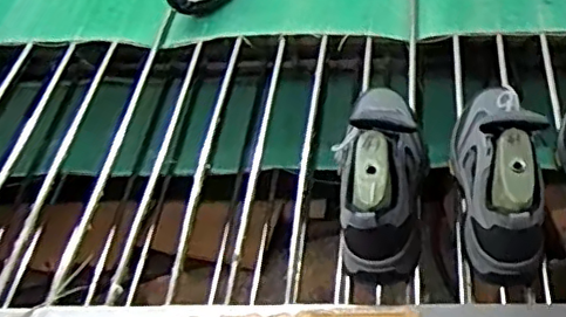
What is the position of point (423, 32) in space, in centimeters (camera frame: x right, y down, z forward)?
(22.6, -20.3, 106.6)

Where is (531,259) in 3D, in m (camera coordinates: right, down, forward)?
(0.284, 0.116, 0.744)

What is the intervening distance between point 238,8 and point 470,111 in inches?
18.23

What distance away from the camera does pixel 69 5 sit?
3.871 ft

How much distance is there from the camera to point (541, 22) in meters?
1.045

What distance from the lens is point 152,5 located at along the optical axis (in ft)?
3.972

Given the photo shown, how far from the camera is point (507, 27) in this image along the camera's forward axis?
105.7 cm

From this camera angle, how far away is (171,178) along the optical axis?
1.356 metres

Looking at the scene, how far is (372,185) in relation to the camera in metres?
0.719

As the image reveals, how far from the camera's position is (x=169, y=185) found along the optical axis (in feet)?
4.467

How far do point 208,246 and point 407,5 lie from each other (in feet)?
2.138

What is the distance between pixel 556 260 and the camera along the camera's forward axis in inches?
47.38

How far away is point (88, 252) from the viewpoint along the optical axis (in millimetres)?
1289

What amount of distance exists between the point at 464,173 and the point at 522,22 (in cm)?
37.5

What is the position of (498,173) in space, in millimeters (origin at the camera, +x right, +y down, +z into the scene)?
(237, 17, 722)
